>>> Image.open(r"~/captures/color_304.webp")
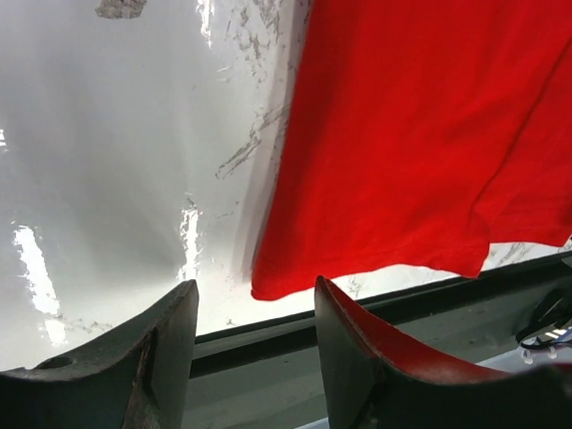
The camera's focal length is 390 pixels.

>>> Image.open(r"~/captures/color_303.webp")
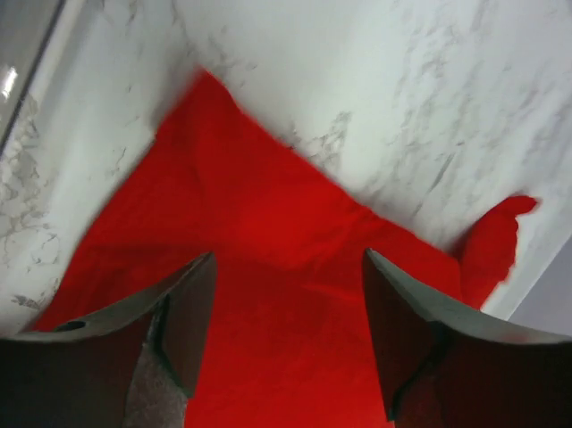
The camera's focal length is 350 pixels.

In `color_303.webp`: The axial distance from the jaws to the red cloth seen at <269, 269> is 67 mm.
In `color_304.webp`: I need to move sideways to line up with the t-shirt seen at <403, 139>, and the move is 56 mm right.
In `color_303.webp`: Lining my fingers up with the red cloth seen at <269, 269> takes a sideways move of 16 mm left.
